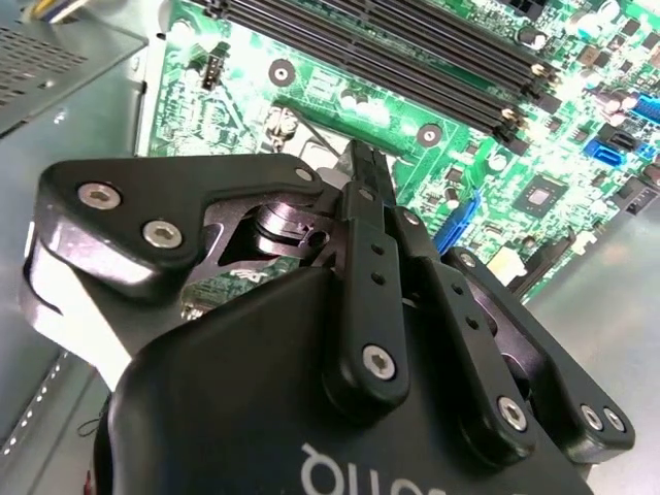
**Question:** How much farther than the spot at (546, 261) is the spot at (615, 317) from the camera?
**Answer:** Depth difference is 3.5 cm.

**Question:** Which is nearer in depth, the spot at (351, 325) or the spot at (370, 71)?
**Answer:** The spot at (351, 325), by the look of it.

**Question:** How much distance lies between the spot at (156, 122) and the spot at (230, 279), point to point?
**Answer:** About 10.8 cm.

